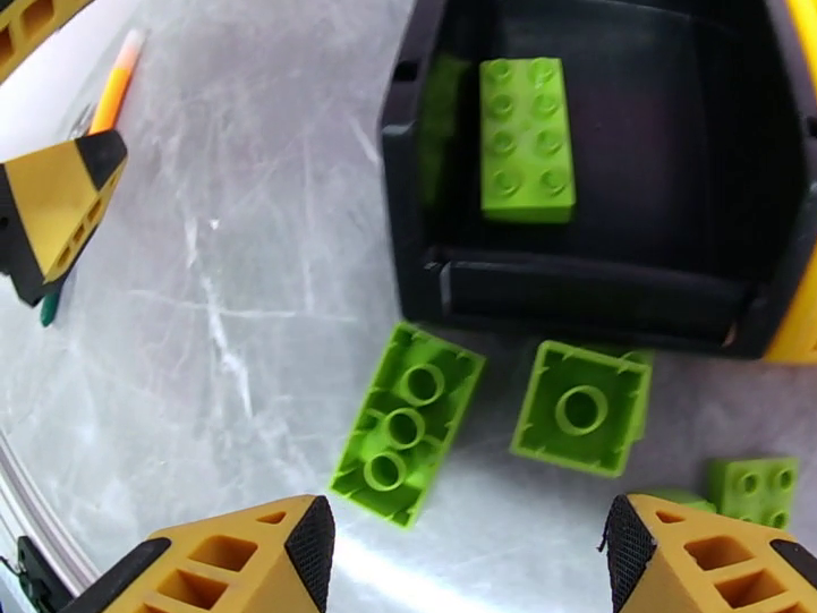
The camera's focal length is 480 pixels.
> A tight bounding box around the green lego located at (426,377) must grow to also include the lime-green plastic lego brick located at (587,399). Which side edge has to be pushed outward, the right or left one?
right
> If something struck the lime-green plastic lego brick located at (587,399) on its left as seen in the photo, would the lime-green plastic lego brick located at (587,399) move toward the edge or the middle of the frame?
the edge
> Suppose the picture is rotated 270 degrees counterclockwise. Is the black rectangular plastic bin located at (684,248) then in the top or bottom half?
bottom
